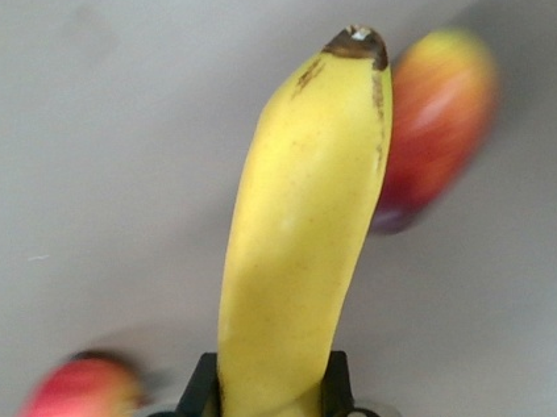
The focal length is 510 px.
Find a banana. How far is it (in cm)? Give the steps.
Pixel: (311, 179)
Edges: (228, 246), (352, 273)
Size in pixels = √((352 − 228)² + (273 − 246)²) = 127 px
Real size ≈ 3.4 cm
Distance = focal length × real size ÷ size in pixels = 510 × 3.4 ÷ 127 = 13.7 cm
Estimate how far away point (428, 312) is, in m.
0.38
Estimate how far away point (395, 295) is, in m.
0.38
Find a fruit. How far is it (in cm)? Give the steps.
Pixel: (92, 392)
Edges: (28, 399), (144, 397)
Size in pixels = √((144 − 28)² + (399 − 397)²) = 116 px
Real size ≈ 8.7 cm
Distance = focal length × real size ÷ size in pixels = 510 × 8.7 ÷ 116 = 38.2 cm
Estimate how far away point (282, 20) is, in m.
0.30
